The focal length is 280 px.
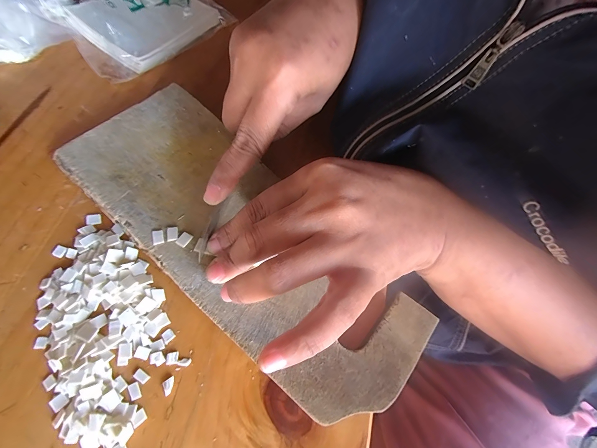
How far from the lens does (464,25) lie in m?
0.163

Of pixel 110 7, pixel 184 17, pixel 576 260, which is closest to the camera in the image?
pixel 576 260

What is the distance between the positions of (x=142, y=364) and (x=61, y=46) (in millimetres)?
282

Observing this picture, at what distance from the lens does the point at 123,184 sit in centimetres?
19.0

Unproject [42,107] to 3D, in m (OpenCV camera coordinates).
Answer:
(-0.208, -0.094, 0.226)

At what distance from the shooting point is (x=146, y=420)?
5.93 inches

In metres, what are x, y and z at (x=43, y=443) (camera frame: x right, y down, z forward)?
(-0.131, 0.112, 0.143)

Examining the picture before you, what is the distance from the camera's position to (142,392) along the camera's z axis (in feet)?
0.510

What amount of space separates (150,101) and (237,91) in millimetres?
96

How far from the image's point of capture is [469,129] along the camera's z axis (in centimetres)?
16.2

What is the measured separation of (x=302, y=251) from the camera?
4.94 inches

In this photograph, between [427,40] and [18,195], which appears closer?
[427,40]

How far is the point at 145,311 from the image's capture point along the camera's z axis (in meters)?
0.169

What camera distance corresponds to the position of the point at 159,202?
0.188 m

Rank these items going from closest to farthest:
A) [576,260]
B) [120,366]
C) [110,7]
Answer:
1. [576,260]
2. [120,366]
3. [110,7]

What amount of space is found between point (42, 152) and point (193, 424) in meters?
0.222

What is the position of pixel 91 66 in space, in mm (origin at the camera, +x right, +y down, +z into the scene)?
(-184, -140, 248)

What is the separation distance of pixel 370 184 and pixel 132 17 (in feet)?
0.805

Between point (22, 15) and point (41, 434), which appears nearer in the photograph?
point (41, 434)

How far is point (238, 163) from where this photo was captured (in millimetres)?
169

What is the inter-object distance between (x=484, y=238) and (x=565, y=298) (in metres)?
0.062

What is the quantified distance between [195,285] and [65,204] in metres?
0.116
